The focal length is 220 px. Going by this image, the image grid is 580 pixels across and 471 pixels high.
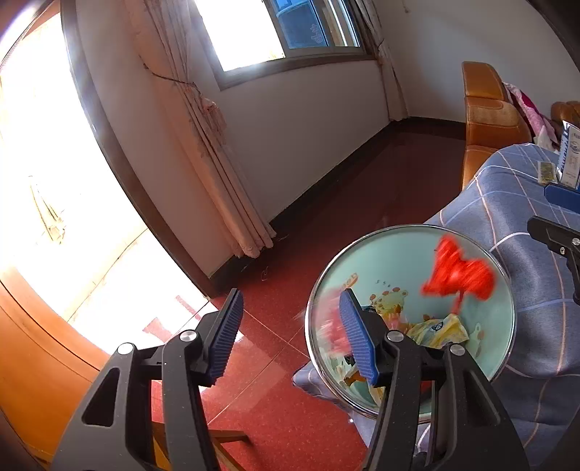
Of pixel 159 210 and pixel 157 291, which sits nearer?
pixel 159 210

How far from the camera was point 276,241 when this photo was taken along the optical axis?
128.7 centimetres

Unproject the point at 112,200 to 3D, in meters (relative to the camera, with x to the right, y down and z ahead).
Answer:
(-1.757, -0.368, 1.677)

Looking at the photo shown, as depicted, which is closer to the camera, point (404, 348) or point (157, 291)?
point (404, 348)

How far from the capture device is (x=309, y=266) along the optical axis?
1078mm

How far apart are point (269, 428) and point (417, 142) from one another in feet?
7.860

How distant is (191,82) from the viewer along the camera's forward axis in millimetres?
615

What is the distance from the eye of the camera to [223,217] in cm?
92.9

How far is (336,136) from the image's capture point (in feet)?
4.847

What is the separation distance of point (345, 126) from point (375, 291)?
156.7 cm

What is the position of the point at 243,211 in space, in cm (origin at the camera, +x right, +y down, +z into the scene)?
(-20.1, -11.5, 93.1)

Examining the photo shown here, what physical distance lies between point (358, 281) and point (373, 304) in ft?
0.271

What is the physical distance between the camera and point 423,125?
2.003 metres

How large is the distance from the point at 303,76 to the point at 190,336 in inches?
57.83

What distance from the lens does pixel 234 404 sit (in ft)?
2.098

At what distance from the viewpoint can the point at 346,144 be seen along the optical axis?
1599 mm

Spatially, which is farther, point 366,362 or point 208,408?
point 208,408

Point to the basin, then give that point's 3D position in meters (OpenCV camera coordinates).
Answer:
[399,250], at (0.142, 0.016, 0.268)

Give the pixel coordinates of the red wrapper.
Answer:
[459,272]
